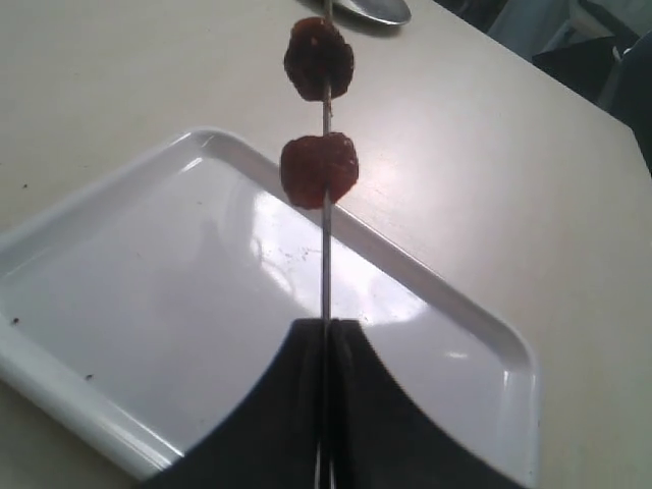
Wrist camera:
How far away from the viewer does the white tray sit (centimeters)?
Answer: Around 23.6 centimetres.
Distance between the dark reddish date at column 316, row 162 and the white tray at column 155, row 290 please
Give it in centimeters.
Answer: Around 13.9 centimetres.
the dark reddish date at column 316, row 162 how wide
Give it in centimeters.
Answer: Around 2.1 centimetres.
